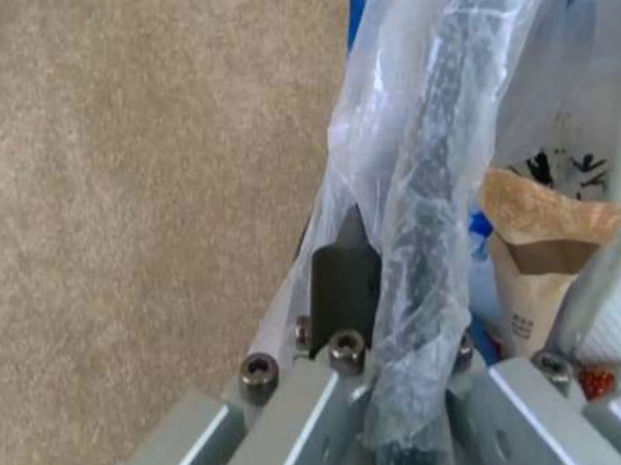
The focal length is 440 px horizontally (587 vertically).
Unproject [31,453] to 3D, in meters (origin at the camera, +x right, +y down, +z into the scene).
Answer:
(-0.259, 0.154, 0.412)

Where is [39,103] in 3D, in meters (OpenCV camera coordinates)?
(-0.303, -0.108, 0.500)

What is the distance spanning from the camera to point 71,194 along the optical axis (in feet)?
1.567

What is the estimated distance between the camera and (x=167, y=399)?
436 millimetres

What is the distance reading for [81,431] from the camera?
0.421 metres

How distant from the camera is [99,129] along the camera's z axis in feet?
1.643

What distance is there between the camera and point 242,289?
1.559 feet

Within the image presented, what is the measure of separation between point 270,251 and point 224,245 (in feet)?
0.162

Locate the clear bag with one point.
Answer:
[402, 93]

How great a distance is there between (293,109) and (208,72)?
10.7 cm

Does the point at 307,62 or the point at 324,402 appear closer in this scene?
the point at 324,402

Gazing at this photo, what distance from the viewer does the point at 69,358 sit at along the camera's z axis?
435 mm

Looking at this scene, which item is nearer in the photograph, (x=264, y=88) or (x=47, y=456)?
(x=47, y=456)

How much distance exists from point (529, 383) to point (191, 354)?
409 mm

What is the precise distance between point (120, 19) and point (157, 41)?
0.161 feet

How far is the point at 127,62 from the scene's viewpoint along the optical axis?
20.74 inches

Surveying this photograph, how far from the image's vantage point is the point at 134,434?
0.424 meters

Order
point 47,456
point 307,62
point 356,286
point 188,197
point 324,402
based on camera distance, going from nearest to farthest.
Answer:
point 324,402, point 356,286, point 47,456, point 188,197, point 307,62
